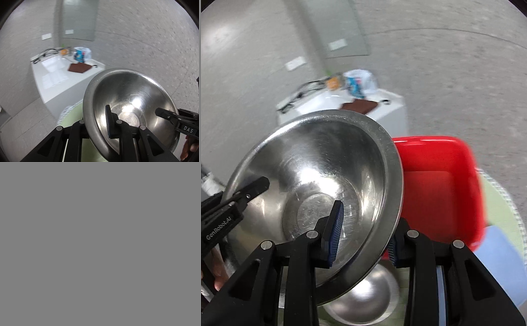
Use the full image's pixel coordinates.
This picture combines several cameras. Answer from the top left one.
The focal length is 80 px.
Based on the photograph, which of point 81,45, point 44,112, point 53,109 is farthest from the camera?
point 44,112

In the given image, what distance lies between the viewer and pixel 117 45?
43.2cm

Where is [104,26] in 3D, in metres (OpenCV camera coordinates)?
(0.028, -0.412, 0.407)

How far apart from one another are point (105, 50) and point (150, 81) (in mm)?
430

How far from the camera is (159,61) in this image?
0.312 meters

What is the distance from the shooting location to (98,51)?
55.2 cm

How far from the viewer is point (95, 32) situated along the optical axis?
1.556ft

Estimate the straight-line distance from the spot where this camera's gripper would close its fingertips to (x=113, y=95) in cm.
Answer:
4.9

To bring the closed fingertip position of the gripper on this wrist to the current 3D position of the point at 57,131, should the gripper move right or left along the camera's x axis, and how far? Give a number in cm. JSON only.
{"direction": "left", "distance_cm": 4.4}

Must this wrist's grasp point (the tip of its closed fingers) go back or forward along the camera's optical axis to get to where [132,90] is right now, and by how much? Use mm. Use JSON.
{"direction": "forward", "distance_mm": 46}

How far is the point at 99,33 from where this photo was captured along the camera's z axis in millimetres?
459

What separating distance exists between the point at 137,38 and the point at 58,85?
1.926 feet

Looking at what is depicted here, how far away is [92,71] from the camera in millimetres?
605

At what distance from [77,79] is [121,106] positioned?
445mm

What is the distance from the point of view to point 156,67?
338 mm

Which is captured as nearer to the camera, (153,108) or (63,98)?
(153,108)

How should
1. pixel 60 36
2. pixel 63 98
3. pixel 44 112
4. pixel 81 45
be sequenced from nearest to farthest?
pixel 63 98 < pixel 81 45 < pixel 60 36 < pixel 44 112

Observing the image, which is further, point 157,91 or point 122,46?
point 122,46

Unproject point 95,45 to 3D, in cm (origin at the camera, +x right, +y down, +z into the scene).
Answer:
(-3.4, -31.7, 54.0)

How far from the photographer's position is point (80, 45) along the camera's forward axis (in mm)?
640

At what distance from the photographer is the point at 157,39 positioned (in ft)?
0.842

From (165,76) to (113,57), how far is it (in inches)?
14.34

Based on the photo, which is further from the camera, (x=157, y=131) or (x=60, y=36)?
(x=60, y=36)

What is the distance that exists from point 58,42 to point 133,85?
117.5cm

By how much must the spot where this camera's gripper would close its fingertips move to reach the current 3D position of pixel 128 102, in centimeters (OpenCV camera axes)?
(7.1, 0.3, 5.0)

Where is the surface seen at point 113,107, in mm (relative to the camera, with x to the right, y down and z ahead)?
(30, 47, 169)

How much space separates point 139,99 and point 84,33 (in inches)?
25.63
